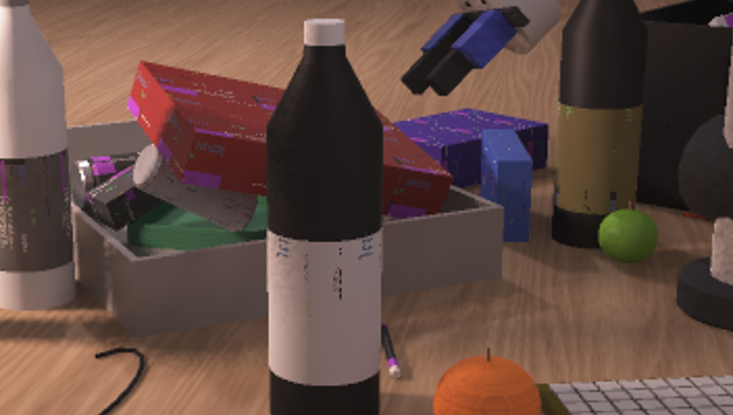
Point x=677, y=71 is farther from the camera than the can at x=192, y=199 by 0.23 m.
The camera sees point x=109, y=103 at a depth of 2.28 m.
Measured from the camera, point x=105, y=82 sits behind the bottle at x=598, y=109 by 1.04 m.
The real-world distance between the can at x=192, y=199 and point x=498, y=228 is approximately 0.32 m.
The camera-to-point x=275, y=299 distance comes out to 1.00 m.
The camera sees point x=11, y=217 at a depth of 1.24 m.
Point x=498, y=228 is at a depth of 1.37 m.
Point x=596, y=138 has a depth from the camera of 1.44 m.
